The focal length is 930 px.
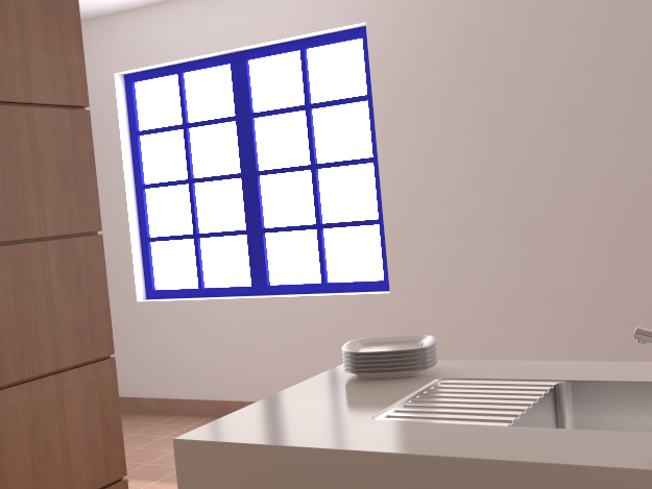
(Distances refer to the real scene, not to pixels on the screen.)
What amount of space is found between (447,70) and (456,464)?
11.2 ft

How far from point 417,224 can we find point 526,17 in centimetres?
114

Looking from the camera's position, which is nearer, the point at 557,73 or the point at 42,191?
the point at 42,191

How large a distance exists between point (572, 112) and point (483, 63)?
1.63 feet

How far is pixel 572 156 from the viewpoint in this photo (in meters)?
4.47

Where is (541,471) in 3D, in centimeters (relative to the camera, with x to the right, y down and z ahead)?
(33, 35, 147)

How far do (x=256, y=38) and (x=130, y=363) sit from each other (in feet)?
7.16

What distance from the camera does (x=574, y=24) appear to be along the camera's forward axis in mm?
4411

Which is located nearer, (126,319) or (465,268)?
(465,268)

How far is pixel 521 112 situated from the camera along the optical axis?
14.9ft

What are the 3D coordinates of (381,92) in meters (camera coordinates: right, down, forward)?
(0.29, -0.80, 4.87)

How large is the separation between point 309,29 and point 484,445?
377 cm

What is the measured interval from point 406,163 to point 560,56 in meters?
0.91

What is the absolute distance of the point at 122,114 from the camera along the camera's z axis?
5.71 meters

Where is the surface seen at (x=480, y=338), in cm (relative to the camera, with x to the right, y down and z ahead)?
(77, 47, 475)

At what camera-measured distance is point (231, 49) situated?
5266 mm

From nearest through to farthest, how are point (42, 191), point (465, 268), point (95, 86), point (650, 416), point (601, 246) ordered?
point (650, 416) < point (42, 191) < point (601, 246) < point (465, 268) < point (95, 86)

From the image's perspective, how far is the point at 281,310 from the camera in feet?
17.3

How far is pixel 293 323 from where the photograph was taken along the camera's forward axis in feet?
17.2

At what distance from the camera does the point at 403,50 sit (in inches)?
189

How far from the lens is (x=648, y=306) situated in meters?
4.37

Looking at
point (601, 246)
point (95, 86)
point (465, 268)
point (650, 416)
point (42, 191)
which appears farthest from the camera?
point (95, 86)

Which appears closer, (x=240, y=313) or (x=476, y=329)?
(x=476, y=329)
